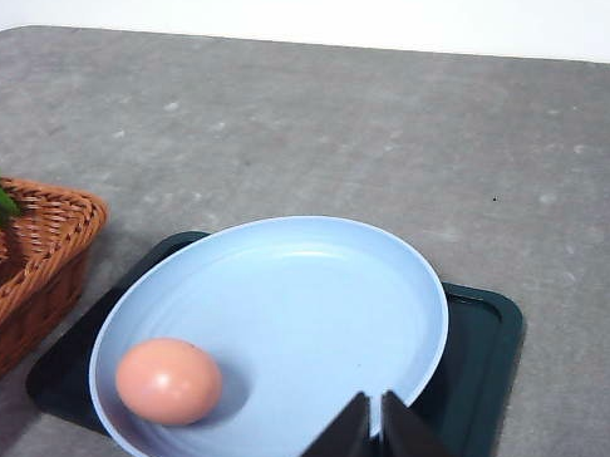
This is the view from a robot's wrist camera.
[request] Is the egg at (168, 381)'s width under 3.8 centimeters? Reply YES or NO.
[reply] NO
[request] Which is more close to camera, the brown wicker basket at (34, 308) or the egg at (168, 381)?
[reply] the egg
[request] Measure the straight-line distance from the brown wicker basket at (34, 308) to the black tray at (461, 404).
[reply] 25.8 centimeters
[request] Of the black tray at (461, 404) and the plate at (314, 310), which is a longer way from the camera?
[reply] the plate
